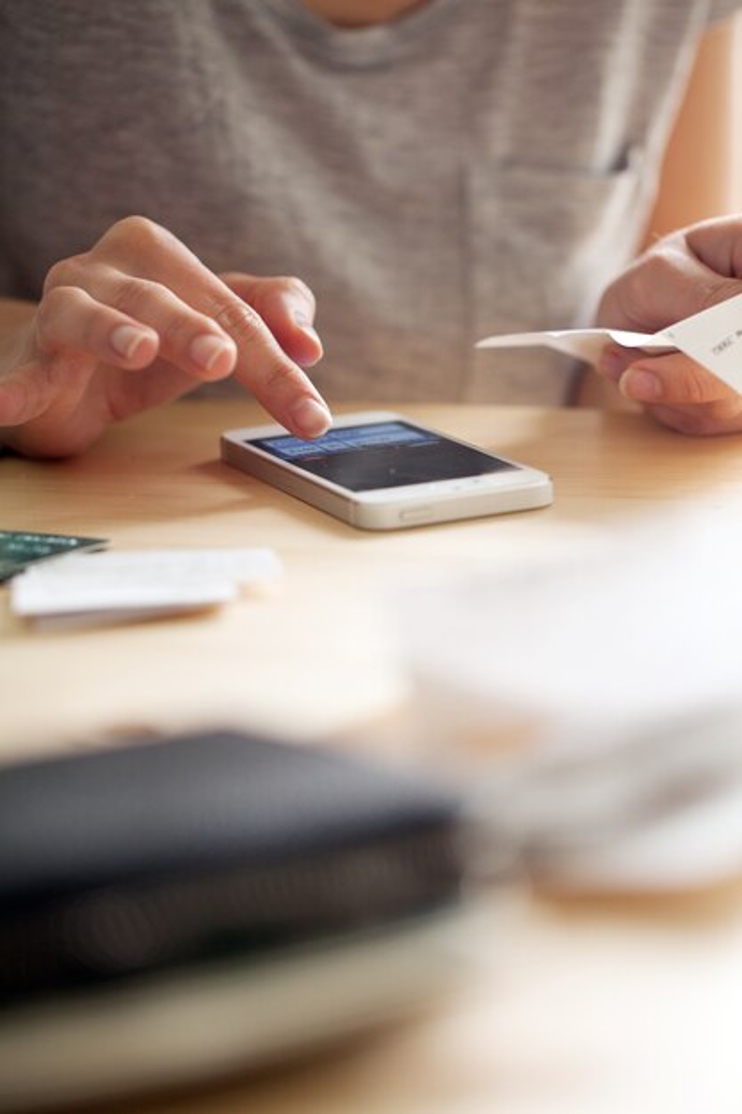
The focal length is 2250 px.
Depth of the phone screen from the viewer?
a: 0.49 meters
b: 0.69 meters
b
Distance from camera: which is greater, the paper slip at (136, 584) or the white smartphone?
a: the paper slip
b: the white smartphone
b
